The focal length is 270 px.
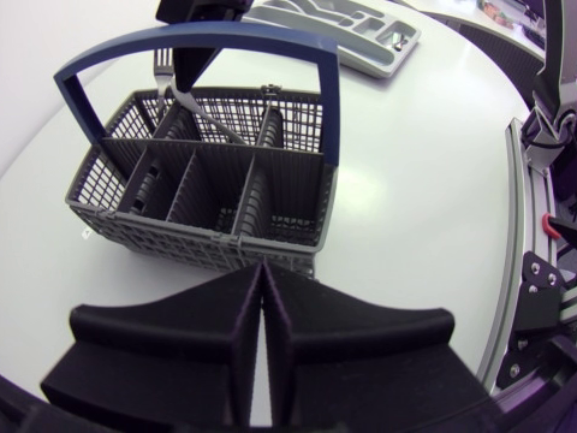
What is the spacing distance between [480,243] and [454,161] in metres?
0.127

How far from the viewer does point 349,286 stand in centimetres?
26.7

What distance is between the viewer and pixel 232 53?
1.556ft

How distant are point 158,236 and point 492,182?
0.434 meters

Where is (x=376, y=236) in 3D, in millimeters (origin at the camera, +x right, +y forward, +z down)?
(99, 293, 23)

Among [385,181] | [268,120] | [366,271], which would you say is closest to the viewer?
[268,120]

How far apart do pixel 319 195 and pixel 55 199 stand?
15.99 inches

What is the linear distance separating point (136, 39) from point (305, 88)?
1.107 feet

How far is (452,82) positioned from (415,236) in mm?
379

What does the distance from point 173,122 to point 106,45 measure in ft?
0.404

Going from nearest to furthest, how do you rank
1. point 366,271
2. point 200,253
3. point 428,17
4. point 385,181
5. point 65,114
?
point 200,253 → point 366,271 → point 385,181 → point 65,114 → point 428,17

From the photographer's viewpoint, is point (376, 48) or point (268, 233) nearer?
point (268, 233)

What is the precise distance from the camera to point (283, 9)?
0.473 meters

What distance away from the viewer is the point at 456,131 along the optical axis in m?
0.370

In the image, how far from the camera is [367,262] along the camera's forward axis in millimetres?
279

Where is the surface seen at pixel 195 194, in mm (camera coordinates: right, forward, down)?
(-77, 217, -18)

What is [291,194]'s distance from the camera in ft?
0.772

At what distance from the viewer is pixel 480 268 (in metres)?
0.269

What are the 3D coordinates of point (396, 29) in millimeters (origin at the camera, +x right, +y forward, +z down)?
(275, 509, -441)

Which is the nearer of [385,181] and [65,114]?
[385,181]

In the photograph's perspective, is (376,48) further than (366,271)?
Yes

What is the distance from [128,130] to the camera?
249 mm

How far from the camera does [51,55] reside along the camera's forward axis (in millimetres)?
348
